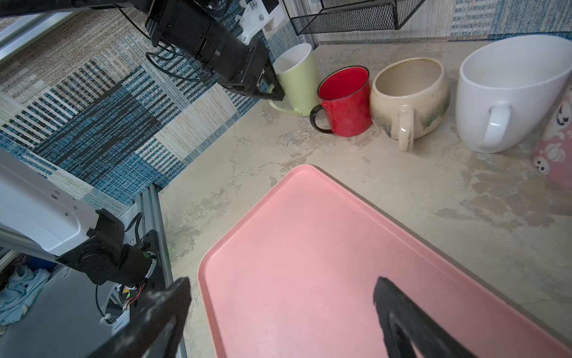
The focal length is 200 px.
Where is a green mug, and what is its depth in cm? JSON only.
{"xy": [298, 71], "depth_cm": 34.8}
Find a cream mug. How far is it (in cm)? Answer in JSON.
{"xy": [410, 97], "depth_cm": 25.6}
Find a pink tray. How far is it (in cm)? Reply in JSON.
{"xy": [289, 274], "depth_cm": 28.3}
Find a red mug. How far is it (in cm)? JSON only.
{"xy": [344, 80], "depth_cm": 38.2}
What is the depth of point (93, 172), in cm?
56.3
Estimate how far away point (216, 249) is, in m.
0.365
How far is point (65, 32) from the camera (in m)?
0.437
